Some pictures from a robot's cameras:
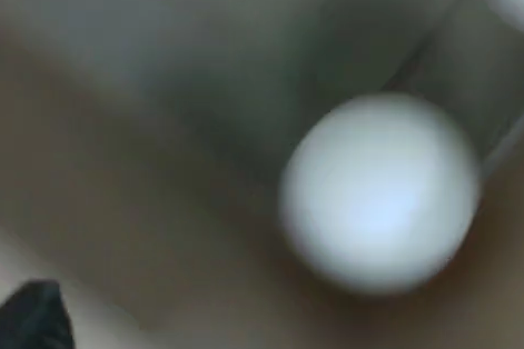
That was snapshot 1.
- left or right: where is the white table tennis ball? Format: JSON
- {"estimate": "right"}
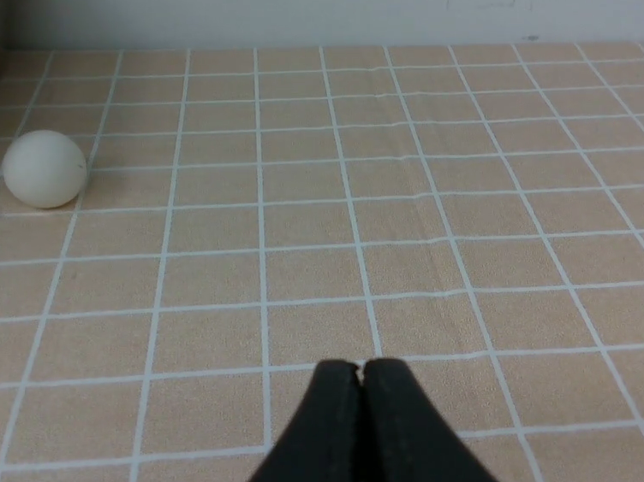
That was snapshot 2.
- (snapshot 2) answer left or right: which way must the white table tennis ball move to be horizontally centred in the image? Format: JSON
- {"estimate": "right"}
